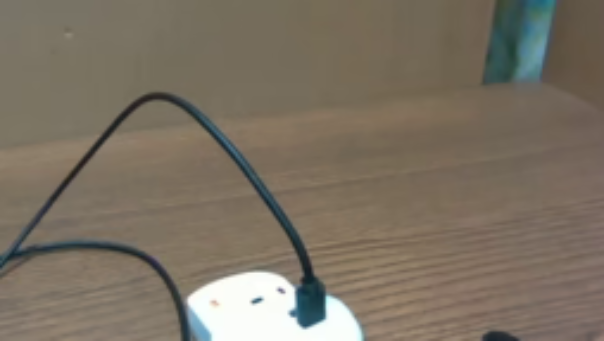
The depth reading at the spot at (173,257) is 41.9 cm.
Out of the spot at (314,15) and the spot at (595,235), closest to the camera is the spot at (595,235).
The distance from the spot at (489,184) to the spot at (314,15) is 24.9 cm.
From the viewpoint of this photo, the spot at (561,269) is 42.9 cm away.
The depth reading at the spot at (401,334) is 36.4 cm.
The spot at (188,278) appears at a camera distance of 39.9 cm.
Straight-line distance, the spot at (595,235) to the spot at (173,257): 30.3 cm.
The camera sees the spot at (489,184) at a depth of 53.1 cm.
